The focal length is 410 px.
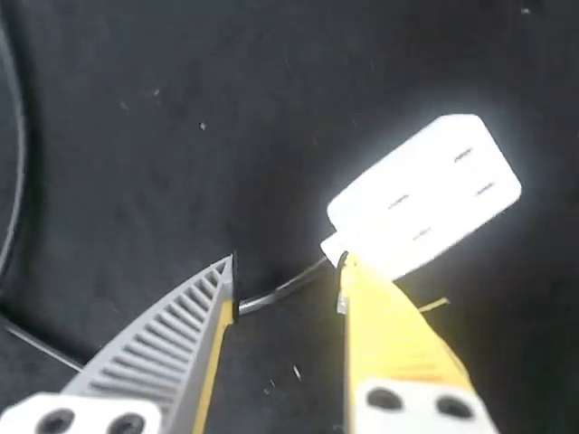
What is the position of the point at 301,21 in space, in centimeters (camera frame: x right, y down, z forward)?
(0.7, -6.1, 13.2)

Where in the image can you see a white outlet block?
(425,194)

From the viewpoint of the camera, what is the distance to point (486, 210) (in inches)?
4.87

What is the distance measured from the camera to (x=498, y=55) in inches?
5.24

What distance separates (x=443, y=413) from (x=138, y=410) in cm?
5.3

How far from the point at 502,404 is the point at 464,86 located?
0.112 meters

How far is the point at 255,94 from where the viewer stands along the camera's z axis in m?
0.136

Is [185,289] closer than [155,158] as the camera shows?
Yes

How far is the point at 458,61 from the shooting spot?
0.438ft

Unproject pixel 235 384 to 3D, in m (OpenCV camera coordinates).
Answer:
(-0.015, 0.062, 0.148)

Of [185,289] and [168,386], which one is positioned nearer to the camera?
[168,386]

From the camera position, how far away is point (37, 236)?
0.467 feet

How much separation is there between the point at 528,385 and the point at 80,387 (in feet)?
0.481

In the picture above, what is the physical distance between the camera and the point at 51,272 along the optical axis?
0.472 feet

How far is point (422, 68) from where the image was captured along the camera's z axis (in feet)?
0.439

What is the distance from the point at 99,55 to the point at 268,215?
0.076 metres

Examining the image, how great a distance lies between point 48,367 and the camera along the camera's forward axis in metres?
0.148

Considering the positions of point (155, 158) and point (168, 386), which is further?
point (155, 158)
